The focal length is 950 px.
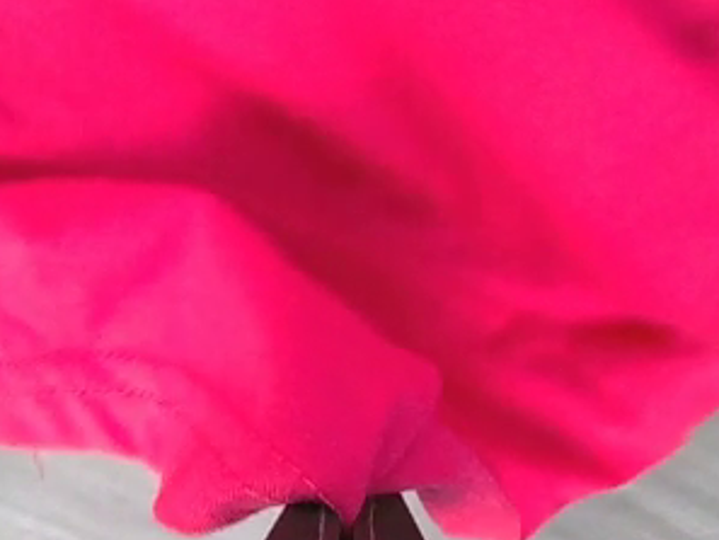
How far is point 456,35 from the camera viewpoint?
0.19 metres

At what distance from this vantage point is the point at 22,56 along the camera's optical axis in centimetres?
19.7

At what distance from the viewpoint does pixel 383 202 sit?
20.9 cm

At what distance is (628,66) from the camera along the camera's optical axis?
196 mm

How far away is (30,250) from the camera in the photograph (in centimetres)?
19.2

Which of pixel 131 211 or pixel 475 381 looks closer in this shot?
pixel 131 211

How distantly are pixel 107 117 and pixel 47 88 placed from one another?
1.3cm

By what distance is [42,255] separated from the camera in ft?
0.63

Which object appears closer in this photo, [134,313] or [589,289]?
[134,313]

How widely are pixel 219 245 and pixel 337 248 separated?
0.107 feet

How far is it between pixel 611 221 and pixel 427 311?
44 mm

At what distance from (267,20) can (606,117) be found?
0.07m

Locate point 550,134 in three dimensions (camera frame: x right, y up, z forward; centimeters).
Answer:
(3.9, 2.7, 19.8)

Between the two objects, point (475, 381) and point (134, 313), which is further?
point (475, 381)

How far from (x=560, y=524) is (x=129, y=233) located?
14.1 centimetres

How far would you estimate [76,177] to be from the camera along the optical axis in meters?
0.20

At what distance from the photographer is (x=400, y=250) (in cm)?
21.1

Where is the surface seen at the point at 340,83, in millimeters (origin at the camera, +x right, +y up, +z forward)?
(-4, 37, 199)

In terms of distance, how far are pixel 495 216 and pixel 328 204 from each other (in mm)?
36

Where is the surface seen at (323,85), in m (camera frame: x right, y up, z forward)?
(-0.007, 0.037, 0.200)

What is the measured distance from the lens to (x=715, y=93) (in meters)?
0.20
